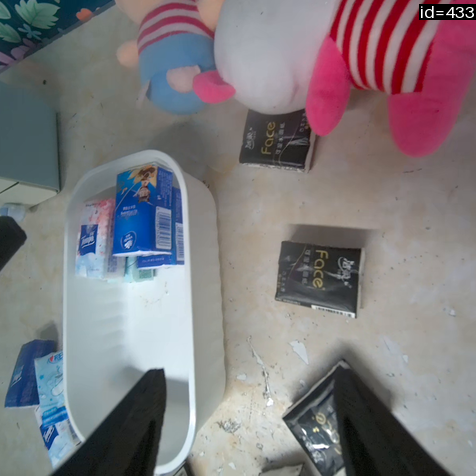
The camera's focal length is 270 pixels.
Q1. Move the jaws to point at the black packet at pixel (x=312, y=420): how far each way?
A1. 5.4 cm right, 11.2 cm down

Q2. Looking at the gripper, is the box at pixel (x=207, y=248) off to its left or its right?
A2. left

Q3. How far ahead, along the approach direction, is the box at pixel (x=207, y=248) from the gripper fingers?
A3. approximately 14.6 cm

